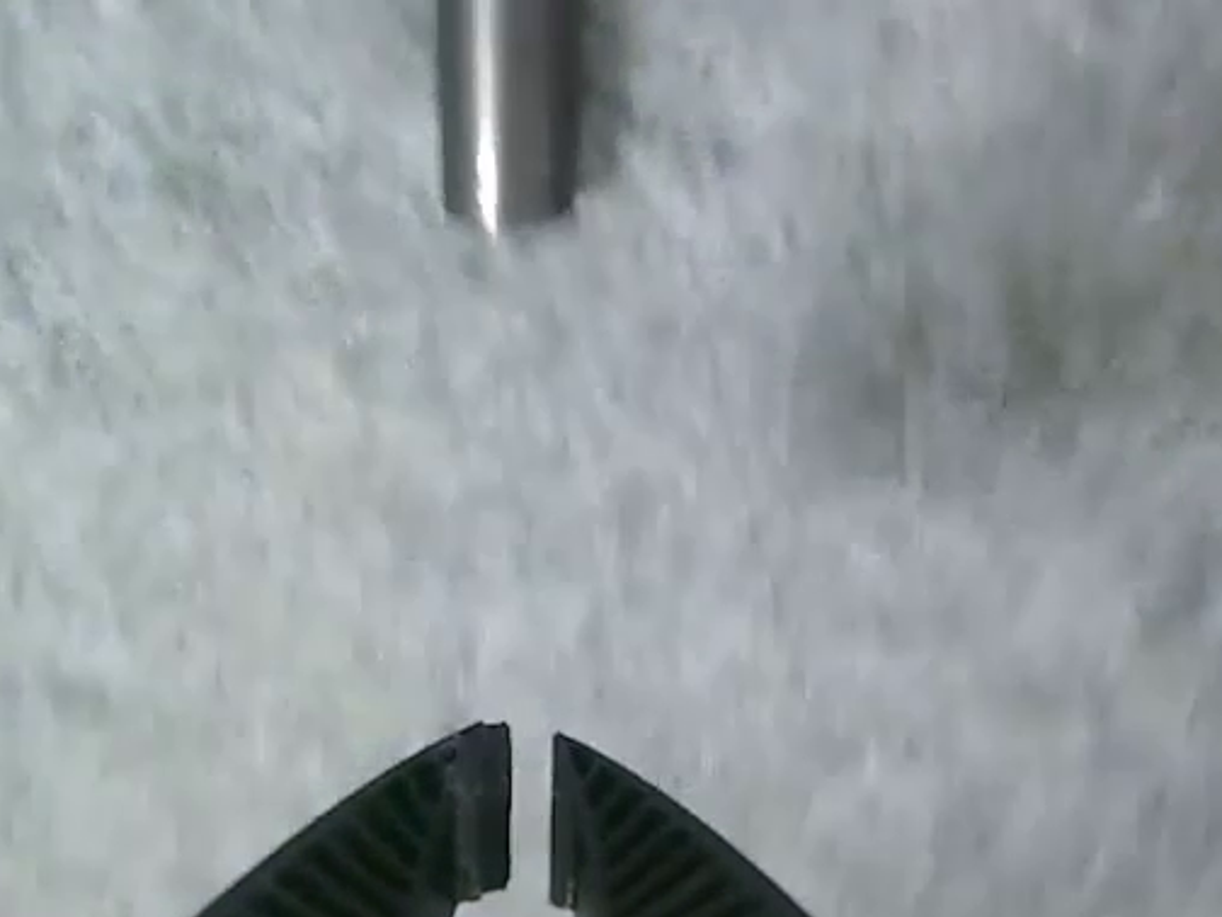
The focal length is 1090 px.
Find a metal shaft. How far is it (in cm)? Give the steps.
Location: (512, 110)
Endpoints: (437, 118), (580, 118)
Apparent size = 580 - 437 = 143 px
Actual size ≈ 1.9 cm
Distance = focal length × actual size / apparent size = 1090 × 1.9 / 143 = 14.5 cm
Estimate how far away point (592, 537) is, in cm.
18.0
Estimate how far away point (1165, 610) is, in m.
0.183
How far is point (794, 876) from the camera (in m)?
0.219
